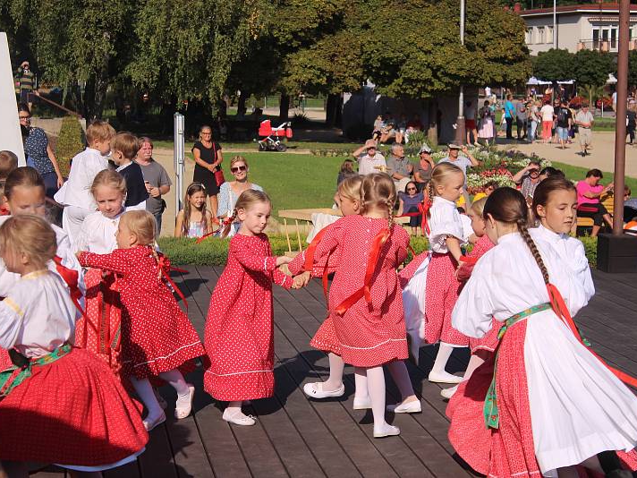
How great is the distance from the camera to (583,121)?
31774 mm

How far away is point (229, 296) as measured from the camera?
6.37m

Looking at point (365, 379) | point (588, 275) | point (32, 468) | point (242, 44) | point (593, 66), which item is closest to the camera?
point (32, 468)

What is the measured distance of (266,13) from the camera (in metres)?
33.1

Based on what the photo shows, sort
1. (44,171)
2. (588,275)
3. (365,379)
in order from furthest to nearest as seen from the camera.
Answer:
1. (44,171)
2. (365,379)
3. (588,275)

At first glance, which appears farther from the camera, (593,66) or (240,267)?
(593,66)

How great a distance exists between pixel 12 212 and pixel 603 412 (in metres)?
3.69

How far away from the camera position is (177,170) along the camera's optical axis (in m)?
14.9

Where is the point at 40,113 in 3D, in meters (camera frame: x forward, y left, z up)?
(43.59, 11.95, 5.41)

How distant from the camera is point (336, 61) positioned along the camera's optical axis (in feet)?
116

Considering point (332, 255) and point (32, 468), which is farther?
point (332, 255)

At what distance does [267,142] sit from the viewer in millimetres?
32617

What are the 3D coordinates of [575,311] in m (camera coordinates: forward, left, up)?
(5.23, -1.34, -0.37)

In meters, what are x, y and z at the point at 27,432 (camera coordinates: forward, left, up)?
(4.50, 1.29, -0.86)

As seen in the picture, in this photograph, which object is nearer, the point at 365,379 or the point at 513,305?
the point at 513,305

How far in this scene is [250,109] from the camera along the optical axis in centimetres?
6284

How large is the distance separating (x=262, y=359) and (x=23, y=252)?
2147mm

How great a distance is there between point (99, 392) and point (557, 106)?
3679 centimetres

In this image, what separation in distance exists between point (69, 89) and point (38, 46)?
3303mm

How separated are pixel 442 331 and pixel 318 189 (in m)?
15.5

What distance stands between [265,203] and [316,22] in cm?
2998

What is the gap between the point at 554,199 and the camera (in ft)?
17.9

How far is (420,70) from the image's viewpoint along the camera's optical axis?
111ft
